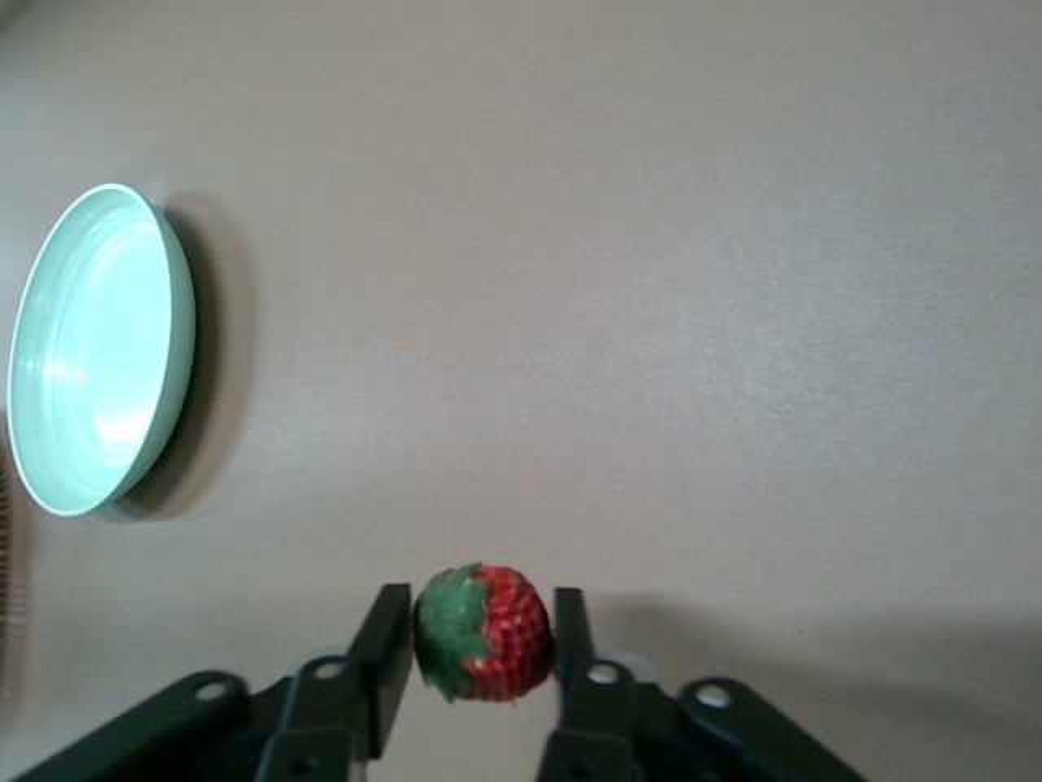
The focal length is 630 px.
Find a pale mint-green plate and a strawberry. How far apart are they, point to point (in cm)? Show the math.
Pale mint-green plate: pixel (103, 346), depth ≈ 40.3 cm
Strawberry: pixel (482, 642), depth ≈ 13.7 cm
Gap across the image ≈ 27.6 cm
Depth gap = 40.3 - 13.7 = 26.6 cm
Distance = sqrt(gap across the image^2 + depth gap^2) = sqrt(27.6^2 + 26.6^2) = 38.3 cm
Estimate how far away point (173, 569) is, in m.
0.344
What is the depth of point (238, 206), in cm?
34.9
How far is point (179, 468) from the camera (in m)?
0.351
